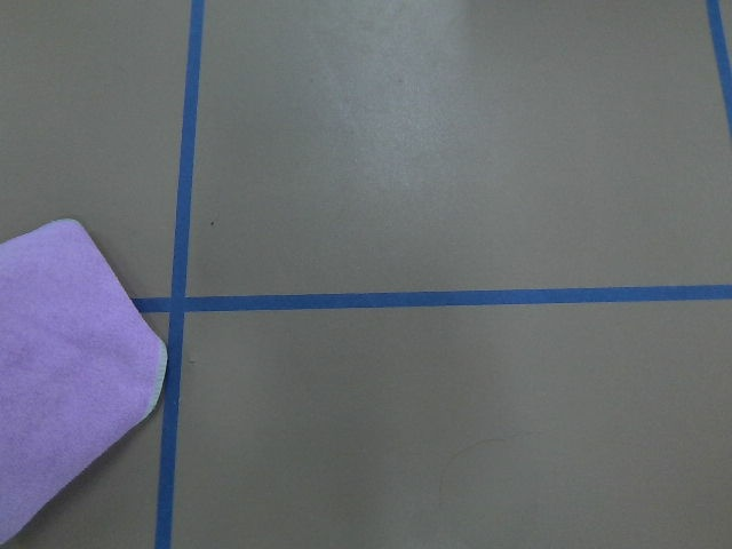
<question>How far back from the lens is the point at (593,495)?</question>
<answer>13.1in</answer>
<question>The point at (389,399) closer than 7.8in to the lens? Answer yes or no.</question>
<answer>no</answer>
<question>Check whether the distance from the camera to the point at (673,25) exceeds 10in. Answer yes or no.</question>
<answer>yes</answer>
<question>How far away from the viewer does the point at (670,118) sit?</question>
<answer>15.2in</answer>
